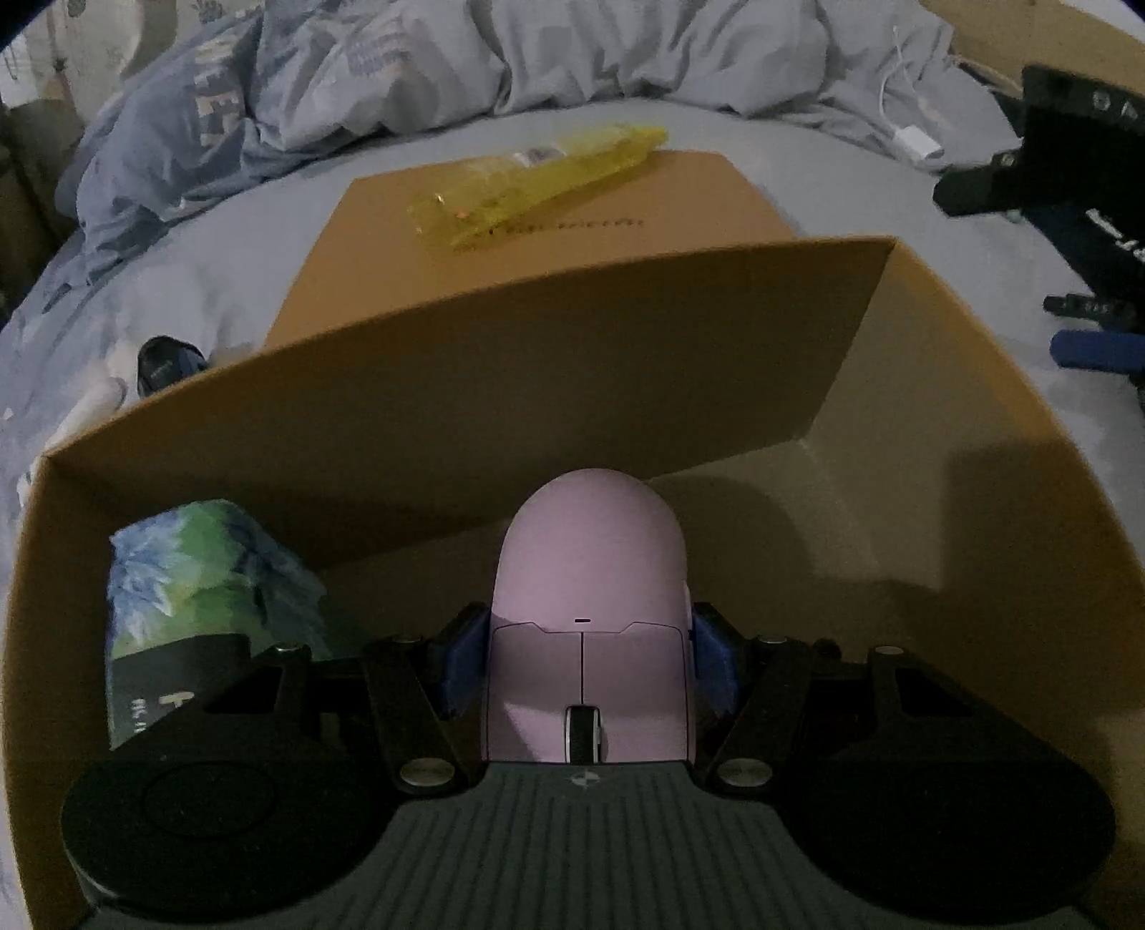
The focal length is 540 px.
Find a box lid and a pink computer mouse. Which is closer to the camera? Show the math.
Box lid: at (702, 197), depth ≈ 29.3 cm
Pink computer mouse: at (589, 573), depth ≈ 12.7 cm
Depths: 12.7 < 29.3
Answer: pink computer mouse
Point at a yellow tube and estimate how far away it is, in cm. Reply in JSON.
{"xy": [537, 183], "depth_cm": 26.4}
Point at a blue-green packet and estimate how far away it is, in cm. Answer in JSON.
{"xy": [194, 580], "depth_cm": 9.3}
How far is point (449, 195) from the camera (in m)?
0.236
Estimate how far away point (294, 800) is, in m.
0.048
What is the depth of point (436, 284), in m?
0.239
